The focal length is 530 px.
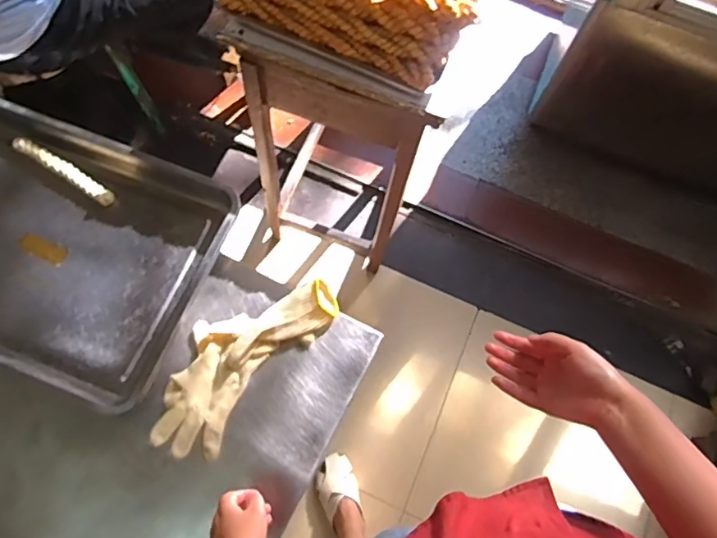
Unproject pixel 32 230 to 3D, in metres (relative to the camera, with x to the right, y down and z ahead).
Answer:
(-0.510, -0.061, 0.836)

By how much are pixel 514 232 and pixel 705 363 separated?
0.673 metres

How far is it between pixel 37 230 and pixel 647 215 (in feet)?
5.779

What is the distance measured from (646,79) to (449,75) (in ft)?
2.332

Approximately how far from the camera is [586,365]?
55.1 centimetres

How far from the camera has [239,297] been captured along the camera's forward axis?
2.757ft

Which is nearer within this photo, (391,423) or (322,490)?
(322,490)

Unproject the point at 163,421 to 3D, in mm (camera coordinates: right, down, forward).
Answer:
(-278, 217, 761)

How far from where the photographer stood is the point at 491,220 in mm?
1686

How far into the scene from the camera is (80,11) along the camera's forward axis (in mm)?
1086

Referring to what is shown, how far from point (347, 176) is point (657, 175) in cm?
106.5

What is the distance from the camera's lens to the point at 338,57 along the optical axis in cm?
80.9

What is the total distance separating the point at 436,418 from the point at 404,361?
0.180 m

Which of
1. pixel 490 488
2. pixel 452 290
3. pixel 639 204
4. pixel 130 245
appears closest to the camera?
pixel 130 245

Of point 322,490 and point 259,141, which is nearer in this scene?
point 259,141

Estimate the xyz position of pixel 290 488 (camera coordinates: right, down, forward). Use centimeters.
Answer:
(-9.6, 31.3, 76.2)

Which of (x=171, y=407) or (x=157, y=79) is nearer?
(x=171, y=407)

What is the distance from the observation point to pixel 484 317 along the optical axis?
1531mm

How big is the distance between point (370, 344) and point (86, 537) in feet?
1.533

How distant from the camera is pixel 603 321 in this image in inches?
65.23

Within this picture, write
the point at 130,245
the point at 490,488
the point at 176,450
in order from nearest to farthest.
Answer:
the point at 176,450
the point at 130,245
the point at 490,488

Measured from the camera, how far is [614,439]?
0.525 metres

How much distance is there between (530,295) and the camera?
1.653 meters
